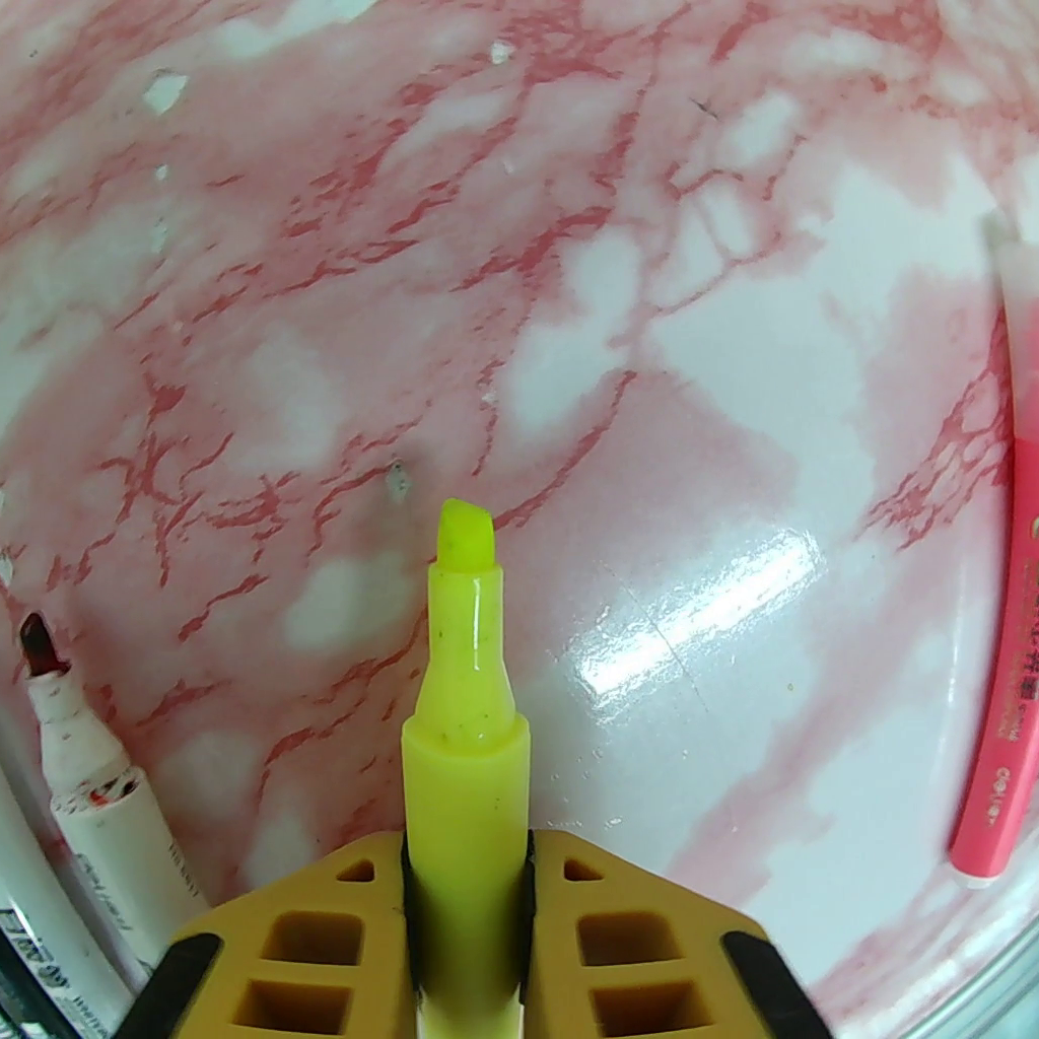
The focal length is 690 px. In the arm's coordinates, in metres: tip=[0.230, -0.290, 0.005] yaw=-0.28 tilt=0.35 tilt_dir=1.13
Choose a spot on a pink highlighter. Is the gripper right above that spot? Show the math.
Pink highlighter: pixel (1035, 649)
Going straight down, the gripper lands at: (431, 838)
Gap right in the image ≈ 0.110 m
Gap up in the image ≈ 0.022 m
Image right, in the arm's axes = (cos(yaw), sin(yaw)) = (cos(-0.28), sin(-0.28)) = (0.961, -0.276)
Image up, in the arm's axes = (-sin(yaw), cos(yaw)) = (0.276, 0.961)
Move = gap right · image right + gap up · image up = 0.110 · (0.961, -0.276) + 0.022 · (0.276, 0.961) = (0.112, -0.009) m
Goal = tip + move = (0.230, -0.290) + (0.112, -0.009) = (0.342, -0.299) m
Distance to move = √(0.112² + (-0.009)²) = 0.112 m
Lined up (within 0.02 m)? 0.112 ≥ 0.02, so no
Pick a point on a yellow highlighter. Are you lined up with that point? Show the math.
Yellow highlighter: pixel (465, 730)
Going straight down, the gripper lands at: (431, 838)
Gap right in the image ≈ 0.003 m
Gap up in the image ≈ 0.025 m
Image right, in the arm's axes = (cos(yaw), sin(yaw)) = (cos(-0.28), sin(-0.28)) = (0.961, -0.276)
Image up, in the arm's axes = (-sin(yaw), cos(yaw)) = (0.276, 0.961)
Move = gap right · image right + gap up · image up = 0.003 · (0.961, -0.276) + 0.025 · (0.276, 0.961) = (0.010, 0.023) m
Goal = tip + move = (0.230, -0.290) + (0.010, 0.023) = (0.240, -0.267) m
Distance to move = √(0.010² + 0.023²) = 0.025 m
Lined up (within 0.02 m)? 0.025 ≥ 0.02, so no
